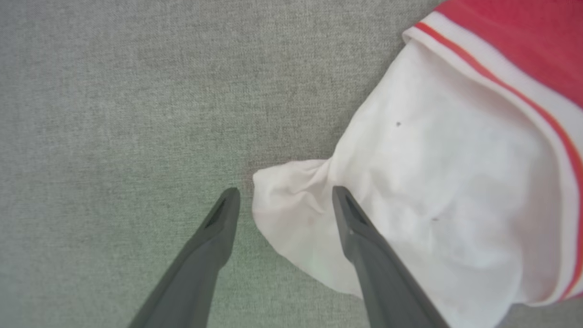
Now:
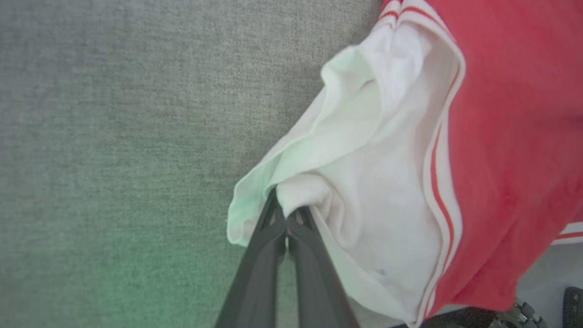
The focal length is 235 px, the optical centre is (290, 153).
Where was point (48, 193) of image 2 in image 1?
out of view
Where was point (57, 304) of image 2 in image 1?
out of view
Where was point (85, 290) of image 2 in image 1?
out of view
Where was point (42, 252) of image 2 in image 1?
out of view
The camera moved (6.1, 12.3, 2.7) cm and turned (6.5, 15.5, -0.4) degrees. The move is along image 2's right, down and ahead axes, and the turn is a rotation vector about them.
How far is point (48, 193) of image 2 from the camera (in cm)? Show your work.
In image 1: out of view, so can't triangulate
Estimated depth ≈ 8.1 cm
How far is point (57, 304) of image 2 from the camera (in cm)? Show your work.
In image 1: out of view, so can't triangulate
Estimated depth ≈ 8.4 cm
